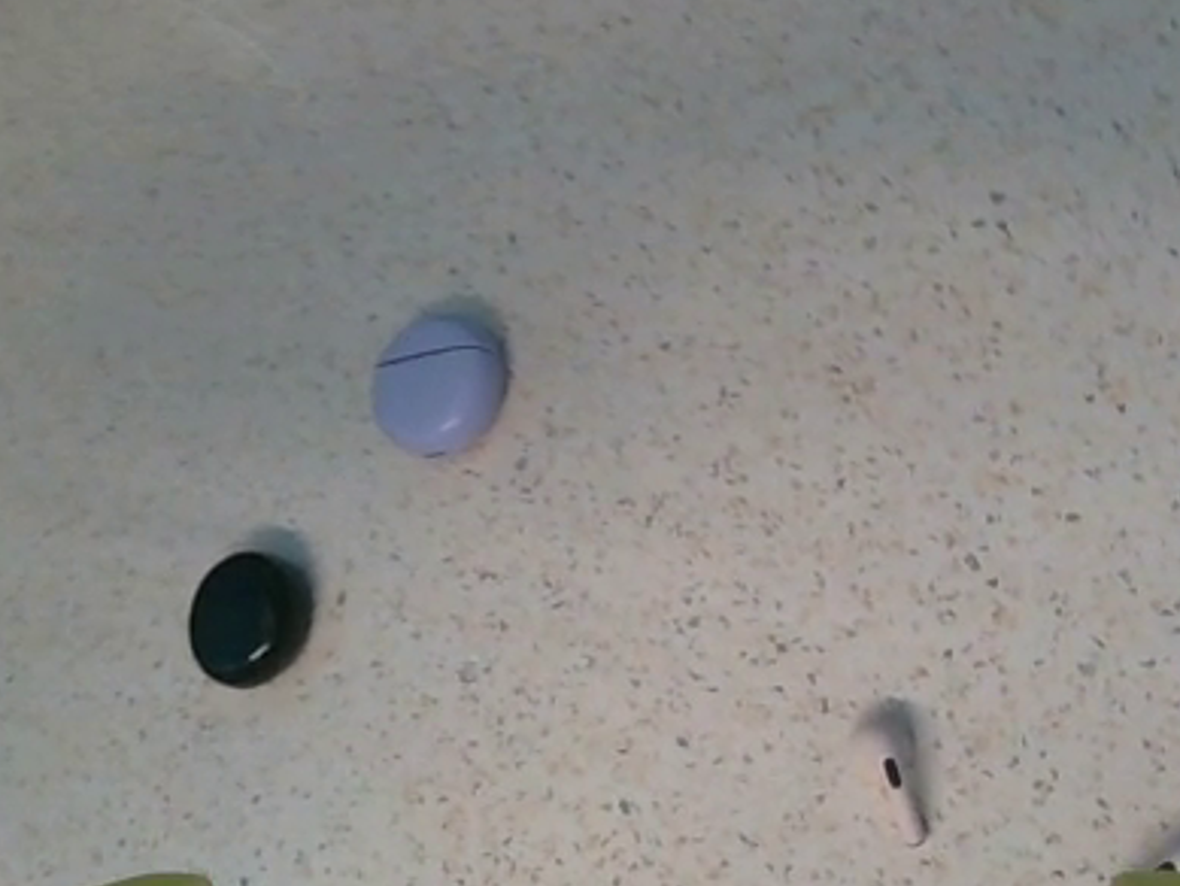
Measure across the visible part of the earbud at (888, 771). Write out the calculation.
Actual size ≈ 3.2 cm
Opposite edges: (880, 706), (895, 827)
Size in the image = √((895 − 880)² + (827 − 706)²) = 122 px
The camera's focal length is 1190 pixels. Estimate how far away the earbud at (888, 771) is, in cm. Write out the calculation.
Depth = focal length × actual size / size in the image = 1190 × 3.2 / 122 = 31.2 cm
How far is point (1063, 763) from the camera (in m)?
0.296
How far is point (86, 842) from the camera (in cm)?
45.8
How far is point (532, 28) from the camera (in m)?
0.443
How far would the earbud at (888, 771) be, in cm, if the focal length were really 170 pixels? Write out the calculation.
Depth = focal length × actual size / size in the image = 170 × 3.2 / 122 = 4.5 cm
